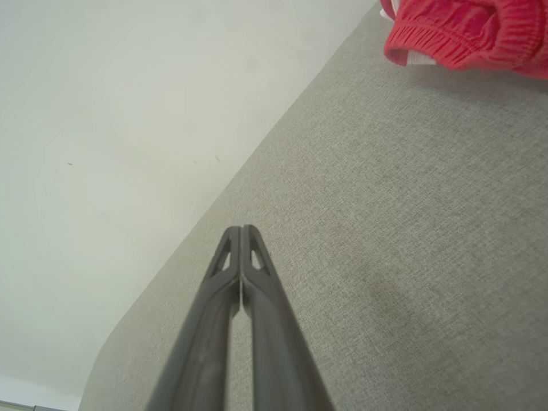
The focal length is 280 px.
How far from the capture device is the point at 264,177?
390 mm

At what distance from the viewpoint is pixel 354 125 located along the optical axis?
0.280 meters

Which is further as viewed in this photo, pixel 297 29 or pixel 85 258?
pixel 85 258

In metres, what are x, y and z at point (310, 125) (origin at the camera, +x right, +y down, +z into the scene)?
(0.045, -0.100, 0.367)

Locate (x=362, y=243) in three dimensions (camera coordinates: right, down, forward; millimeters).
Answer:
(60, 26, 195)

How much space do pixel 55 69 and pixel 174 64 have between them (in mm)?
216

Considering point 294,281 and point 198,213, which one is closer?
point 294,281

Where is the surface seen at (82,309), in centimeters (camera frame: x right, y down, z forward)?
(-53.8, 29.2, 72.6)

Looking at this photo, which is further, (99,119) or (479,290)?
(99,119)

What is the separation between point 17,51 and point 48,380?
971mm

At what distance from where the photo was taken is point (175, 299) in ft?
1.210

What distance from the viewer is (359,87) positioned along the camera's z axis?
0.318 metres

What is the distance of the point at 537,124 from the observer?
0.155 meters

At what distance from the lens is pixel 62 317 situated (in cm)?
72.5

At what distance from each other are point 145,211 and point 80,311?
1.250ft

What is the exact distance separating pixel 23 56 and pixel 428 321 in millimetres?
675

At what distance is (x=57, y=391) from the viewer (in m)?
0.842

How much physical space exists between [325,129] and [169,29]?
375mm

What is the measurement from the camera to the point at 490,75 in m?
0.193

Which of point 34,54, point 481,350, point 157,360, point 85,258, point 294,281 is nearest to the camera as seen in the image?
point 481,350

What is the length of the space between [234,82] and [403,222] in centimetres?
48.0

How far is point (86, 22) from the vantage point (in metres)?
0.473

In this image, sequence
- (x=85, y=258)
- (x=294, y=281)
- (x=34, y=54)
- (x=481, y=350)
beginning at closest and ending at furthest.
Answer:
(x=481, y=350)
(x=294, y=281)
(x=34, y=54)
(x=85, y=258)
